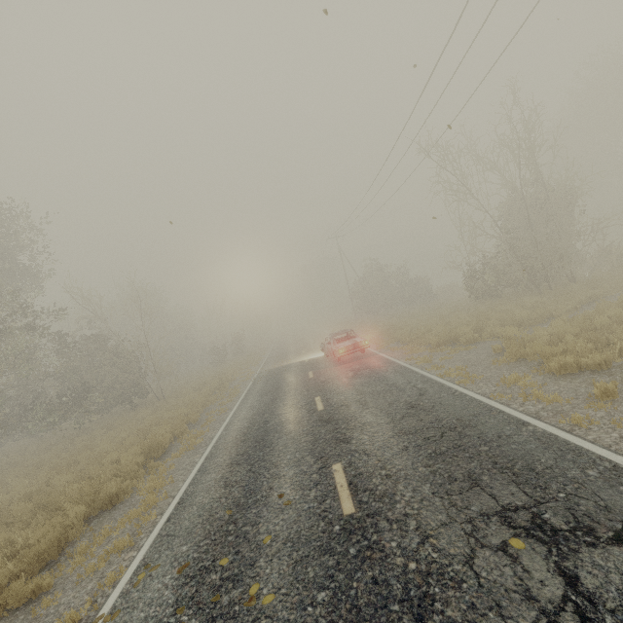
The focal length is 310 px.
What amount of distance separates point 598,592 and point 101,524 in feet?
29.4

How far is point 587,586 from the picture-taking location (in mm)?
2715

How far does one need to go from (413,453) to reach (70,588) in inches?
248

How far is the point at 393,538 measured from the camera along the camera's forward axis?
383 centimetres

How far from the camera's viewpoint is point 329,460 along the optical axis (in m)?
6.22

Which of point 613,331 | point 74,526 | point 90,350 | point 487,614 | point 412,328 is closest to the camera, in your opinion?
point 487,614

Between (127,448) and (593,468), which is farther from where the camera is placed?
(127,448)

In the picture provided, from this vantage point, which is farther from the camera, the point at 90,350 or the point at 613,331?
the point at 90,350

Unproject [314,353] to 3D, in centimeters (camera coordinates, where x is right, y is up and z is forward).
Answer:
(24, -297, 2188)

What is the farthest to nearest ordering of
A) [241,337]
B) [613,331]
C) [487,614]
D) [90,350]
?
[241,337], [90,350], [613,331], [487,614]

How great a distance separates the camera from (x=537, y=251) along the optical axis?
17.3 metres

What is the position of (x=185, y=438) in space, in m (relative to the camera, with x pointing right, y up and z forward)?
(-4.81, -4.85, 11.89)

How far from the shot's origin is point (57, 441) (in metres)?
17.9

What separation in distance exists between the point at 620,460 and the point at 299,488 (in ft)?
15.4

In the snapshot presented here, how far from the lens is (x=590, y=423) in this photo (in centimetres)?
523

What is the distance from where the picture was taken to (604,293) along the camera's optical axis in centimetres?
1459

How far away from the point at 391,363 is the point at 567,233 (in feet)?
38.3

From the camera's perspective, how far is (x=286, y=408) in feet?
35.5

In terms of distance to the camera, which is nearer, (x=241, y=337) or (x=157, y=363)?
(x=157, y=363)

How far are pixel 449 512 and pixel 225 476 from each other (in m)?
5.04

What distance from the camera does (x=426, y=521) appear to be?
13.0 feet

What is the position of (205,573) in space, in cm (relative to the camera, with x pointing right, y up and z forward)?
(-145, -361, 429)
